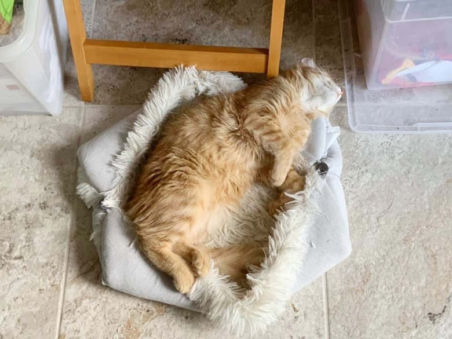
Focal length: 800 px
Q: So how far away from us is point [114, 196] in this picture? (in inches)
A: Point [114, 196] appears at a camera distance of 55.7 inches.
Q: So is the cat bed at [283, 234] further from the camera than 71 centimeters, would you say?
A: yep
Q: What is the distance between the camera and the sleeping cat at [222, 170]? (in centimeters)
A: The depth of the sleeping cat at [222, 170] is 138.2 centimeters.
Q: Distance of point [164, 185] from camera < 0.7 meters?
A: nope
